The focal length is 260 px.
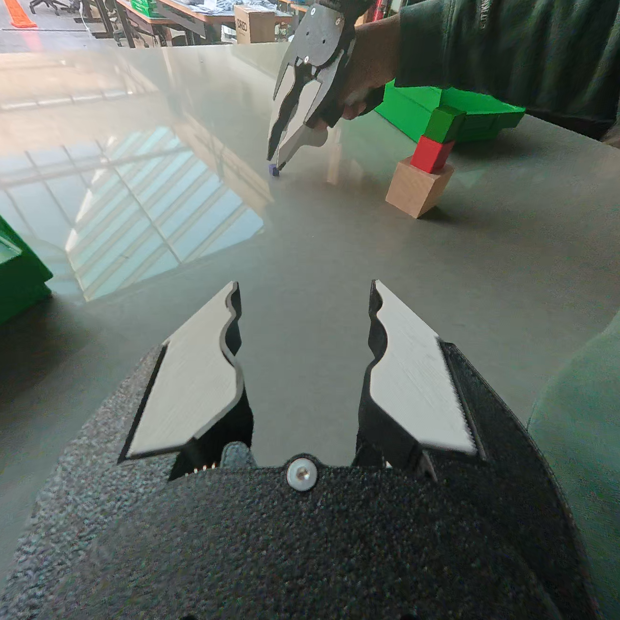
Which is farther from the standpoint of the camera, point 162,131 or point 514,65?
point 162,131

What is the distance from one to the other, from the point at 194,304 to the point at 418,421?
208 mm

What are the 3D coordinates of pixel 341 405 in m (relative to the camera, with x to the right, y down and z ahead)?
(0.022, 0.069, 0.187)

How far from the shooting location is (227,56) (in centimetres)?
68.0

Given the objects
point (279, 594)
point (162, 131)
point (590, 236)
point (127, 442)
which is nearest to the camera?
point (279, 594)

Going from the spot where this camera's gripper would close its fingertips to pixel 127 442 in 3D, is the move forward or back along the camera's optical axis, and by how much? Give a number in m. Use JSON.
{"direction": "back", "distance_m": 0.092}

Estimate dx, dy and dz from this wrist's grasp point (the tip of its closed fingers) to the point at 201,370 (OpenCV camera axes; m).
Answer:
(-0.033, 0.033, -0.073)

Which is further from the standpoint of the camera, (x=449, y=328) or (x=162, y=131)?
(x=162, y=131)

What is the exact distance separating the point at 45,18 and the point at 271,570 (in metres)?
7.387

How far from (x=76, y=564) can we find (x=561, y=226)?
512mm

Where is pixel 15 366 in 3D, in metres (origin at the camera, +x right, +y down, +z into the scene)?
(-0.206, 0.040, 0.182)

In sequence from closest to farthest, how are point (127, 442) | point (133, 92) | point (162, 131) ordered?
1. point (127, 442)
2. point (162, 131)
3. point (133, 92)

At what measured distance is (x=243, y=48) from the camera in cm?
74.1

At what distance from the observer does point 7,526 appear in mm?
135

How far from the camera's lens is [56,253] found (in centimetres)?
24.5

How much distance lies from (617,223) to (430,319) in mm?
373

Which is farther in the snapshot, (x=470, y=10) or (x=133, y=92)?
(x=133, y=92)

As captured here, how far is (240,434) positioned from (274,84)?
2.462 feet

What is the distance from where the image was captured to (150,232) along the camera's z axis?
0.896 ft

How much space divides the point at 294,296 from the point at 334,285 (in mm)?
42

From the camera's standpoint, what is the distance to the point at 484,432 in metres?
0.064

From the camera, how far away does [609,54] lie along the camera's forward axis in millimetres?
234

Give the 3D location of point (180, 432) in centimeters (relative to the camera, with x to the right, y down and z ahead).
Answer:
(-3.2, 3.0, 6.3)

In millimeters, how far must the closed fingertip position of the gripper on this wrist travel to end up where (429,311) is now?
147

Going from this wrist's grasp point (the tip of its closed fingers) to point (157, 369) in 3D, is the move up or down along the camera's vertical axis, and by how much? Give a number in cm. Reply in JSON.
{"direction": "down", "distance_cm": 3.3}

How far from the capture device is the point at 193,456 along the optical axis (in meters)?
0.061

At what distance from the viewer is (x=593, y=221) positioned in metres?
0.366
